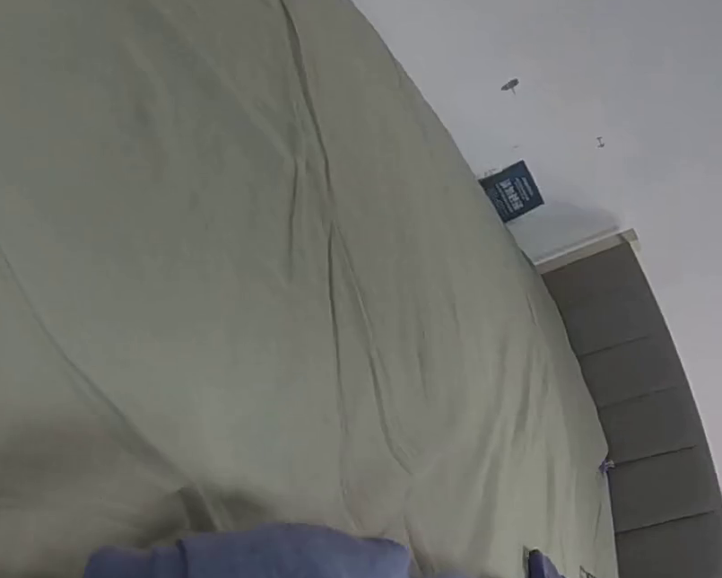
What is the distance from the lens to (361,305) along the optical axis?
32.3 cm

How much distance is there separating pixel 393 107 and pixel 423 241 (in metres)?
0.287

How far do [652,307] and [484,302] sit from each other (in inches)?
34.75

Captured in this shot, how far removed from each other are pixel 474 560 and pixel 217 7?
450mm

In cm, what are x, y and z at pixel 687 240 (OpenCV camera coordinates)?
(108.3, -22.1, 151.3)

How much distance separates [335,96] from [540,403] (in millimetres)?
505

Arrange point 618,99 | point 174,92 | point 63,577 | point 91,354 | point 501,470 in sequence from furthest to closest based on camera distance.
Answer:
point 618,99
point 501,470
point 174,92
point 91,354
point 63,577

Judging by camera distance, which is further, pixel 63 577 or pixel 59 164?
pixel 59 164

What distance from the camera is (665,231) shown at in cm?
149.3

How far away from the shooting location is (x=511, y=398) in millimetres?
579

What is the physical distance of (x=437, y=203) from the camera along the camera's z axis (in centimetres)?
64.4

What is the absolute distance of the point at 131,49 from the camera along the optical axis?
0.762ft

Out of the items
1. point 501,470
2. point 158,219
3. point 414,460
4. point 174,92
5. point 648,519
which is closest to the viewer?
point 158,219

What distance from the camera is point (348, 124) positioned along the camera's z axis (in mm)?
471

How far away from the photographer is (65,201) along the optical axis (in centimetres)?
16.0

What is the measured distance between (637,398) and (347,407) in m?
1.145

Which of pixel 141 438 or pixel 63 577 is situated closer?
pixel 63 577

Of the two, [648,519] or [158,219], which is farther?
[648,519]

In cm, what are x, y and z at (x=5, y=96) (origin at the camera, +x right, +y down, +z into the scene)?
(-12.5, -8.1, 15.3)

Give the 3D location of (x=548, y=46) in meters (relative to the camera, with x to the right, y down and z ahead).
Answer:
(0.432, -0.567, 1.065)

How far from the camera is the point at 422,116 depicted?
2.962 feet

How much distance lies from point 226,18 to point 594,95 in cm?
108.9

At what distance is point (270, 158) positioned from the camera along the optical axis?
0.305m
